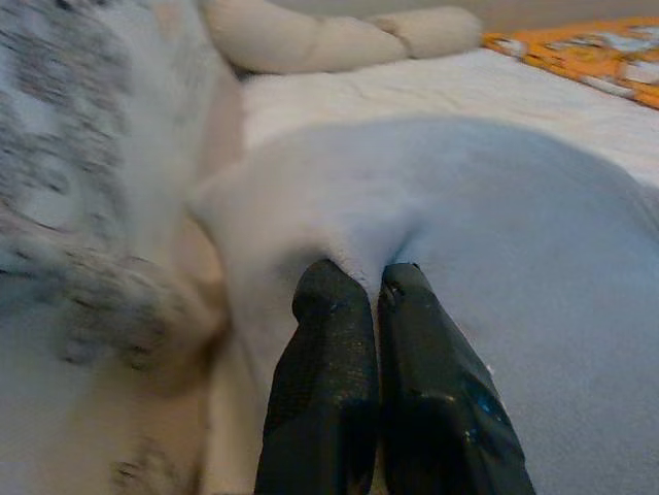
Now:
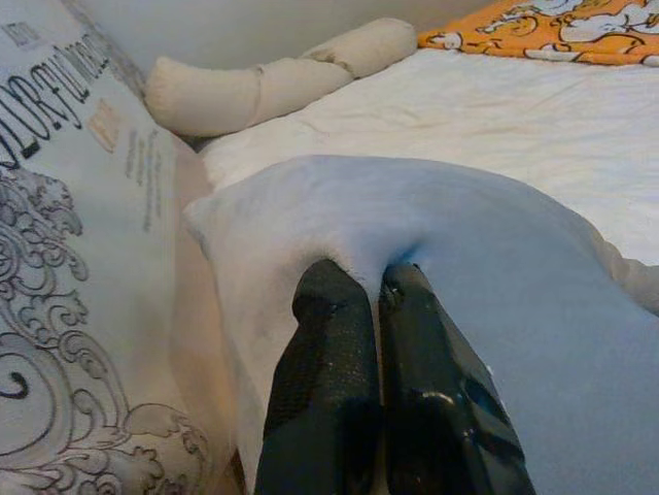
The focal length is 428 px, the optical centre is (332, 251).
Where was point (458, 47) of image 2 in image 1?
[520, 56]
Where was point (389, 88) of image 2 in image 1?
[441, 74]
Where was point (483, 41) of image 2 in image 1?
[545, 57]
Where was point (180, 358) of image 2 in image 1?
[181, 244]
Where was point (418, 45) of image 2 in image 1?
[482, 44]
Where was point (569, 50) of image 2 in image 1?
[628, 86]
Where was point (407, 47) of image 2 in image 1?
[469, 42]
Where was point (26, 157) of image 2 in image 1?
[92, 6]
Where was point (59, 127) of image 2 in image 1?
out of view
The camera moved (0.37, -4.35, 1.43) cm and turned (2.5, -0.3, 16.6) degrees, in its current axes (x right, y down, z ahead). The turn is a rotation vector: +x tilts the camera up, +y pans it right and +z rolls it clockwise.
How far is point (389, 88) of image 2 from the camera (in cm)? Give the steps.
In image 1: (441, 74)
Lens distortion: small
Without the rotation = (441, 74) rotated by (-2.5, 0.3, -16.6) degrees = (390, 72)
Parallax in y = 72 - 88 = -16 px
Pixels from centre = 72 - 251 = -179 px
Depth = (focal length × move down - pixels from centre × move ahead) / parallax = (428 × (-4.35) - (-179) × 1.43) / (-16) = (-1861.8 - (-255.97)) / (-16) = -1605.83 / (-16) = 100.4 cm
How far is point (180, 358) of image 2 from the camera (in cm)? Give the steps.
In image 1: (181, 244)
Lens distortion: small
Without the rotation = (181, 244) rotated by (-2.5, 0.3, -16.6) degrees = (190, 306)
Parallax in y = 306 - 358 = -52 px
Pixels from centre = 306 - 251 = 55 px
Depth = (focal length × move down - pixels from centre × move ahead) / parallax = (428 × (-4.35) - 55 × 1.43) / (-52) = (-1861.8 - 78.65) / (-52) = -1940.45 / (-52) = 37.3 cm
